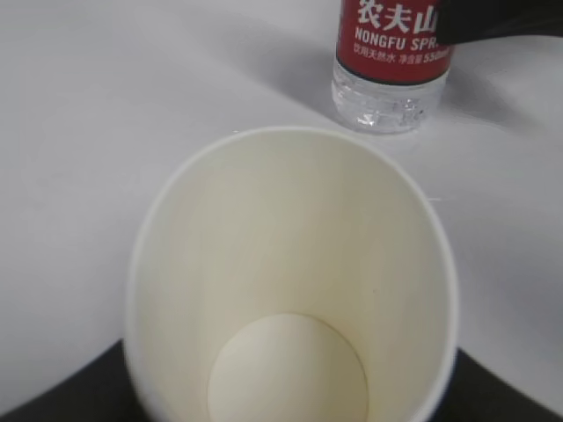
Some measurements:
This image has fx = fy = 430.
Operator: Which has the larger distance to the camera, the spot at (204, 16) or the cup at (290, 291)?
A) the cup at (290, 291)
B) the spot at (204, 16)
Robot: B)
Operator: What's the depth to the spot at (541, 41)?
A) 585 mm
B) 323 mm
Robot: B)
Operator: What's the z-distance of the spot at (386, 59) from the camera?
A) 103 mm
B) 213 mm
C) 442 mm
D) 50 mm
Robot: B)
Operator: Please tell me whether the spot at (173, 25) or the spot at (289, 87) is farther from the camera.
A) the spot at (173, 25)
B) the spot at (289, 87)
Robot: A)
Operator: The spot at (38, 409) or the spot at (110, 25), farther from camera?
A) the spot at (38, 409)
B) the spot at (110, 25)
Robot: B)
Operator: How distant is the spot at (386, 59) from the spot at (204, 16)?
A) 313 mm
B) 199 mm
Robot: B)
